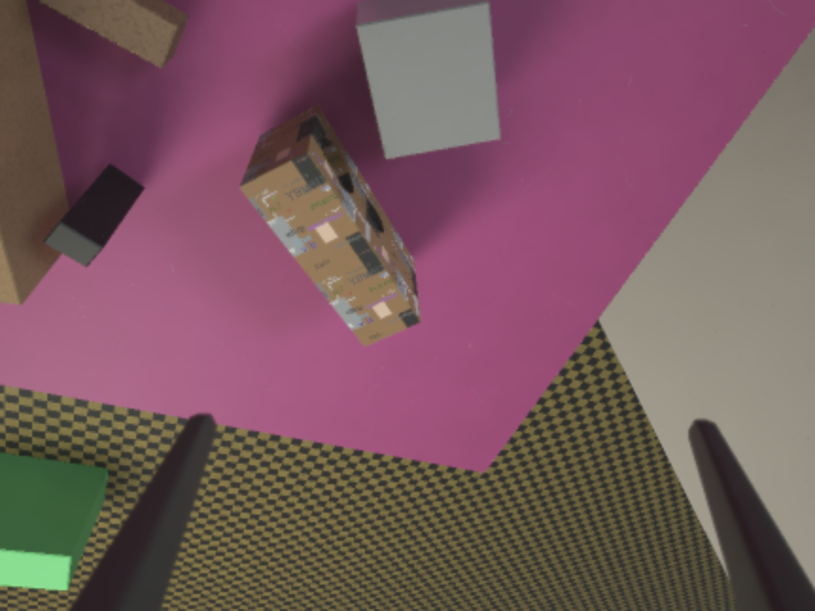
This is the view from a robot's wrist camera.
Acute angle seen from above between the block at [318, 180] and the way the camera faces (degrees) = 24
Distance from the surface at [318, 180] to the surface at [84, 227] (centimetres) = 12.4
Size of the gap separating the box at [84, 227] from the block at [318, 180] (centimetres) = 8.0
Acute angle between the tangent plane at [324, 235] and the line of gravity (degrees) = 90
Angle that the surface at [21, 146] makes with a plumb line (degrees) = 0
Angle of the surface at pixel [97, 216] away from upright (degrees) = 0
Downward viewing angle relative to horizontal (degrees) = 52
